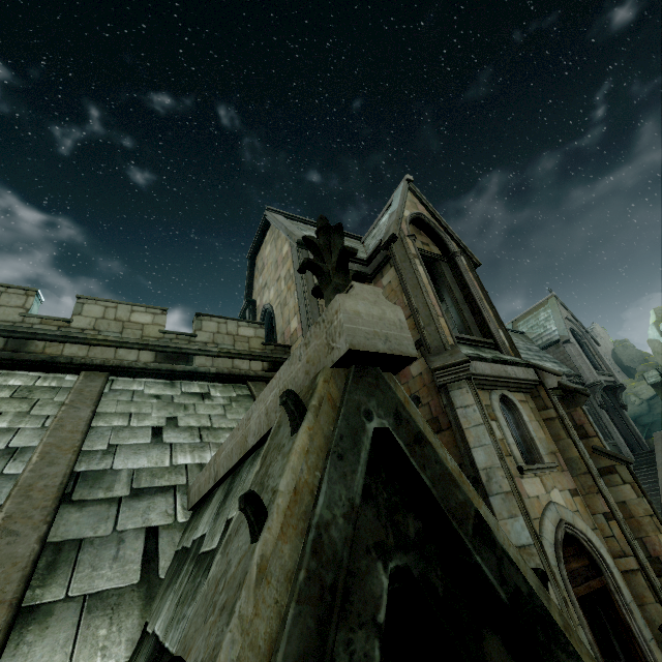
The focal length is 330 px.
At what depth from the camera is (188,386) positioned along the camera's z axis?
902 cm

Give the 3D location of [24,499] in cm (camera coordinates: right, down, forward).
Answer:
(-409, 224, 441)

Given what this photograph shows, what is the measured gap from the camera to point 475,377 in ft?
28.9

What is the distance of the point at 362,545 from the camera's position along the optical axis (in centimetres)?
137

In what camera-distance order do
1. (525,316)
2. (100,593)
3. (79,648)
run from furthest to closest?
1. (525,316)
2. (100,593)
3. (79,648)

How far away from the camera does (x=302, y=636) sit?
3.36 feet

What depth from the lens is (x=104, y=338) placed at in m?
8.56

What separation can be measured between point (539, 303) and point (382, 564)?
126ft

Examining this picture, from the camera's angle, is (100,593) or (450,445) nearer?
(100,593)

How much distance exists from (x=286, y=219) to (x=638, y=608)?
624 inches

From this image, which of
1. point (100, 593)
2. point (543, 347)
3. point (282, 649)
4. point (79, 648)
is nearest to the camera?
point (282, 649)

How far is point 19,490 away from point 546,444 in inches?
442

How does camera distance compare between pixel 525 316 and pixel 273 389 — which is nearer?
pixel 273 389

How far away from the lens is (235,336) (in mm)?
10594

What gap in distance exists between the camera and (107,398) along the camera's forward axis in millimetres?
7449

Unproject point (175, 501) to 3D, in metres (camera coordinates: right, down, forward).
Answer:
(-2.43, 2.66, 5.17)

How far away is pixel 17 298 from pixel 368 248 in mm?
11376

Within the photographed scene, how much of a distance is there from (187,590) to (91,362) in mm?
7686

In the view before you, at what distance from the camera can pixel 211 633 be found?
1134 millimetres

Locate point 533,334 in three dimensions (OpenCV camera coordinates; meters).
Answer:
(19.53, 0.35, 31.97)

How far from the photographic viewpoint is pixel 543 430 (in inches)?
370

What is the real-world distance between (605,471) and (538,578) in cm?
1165
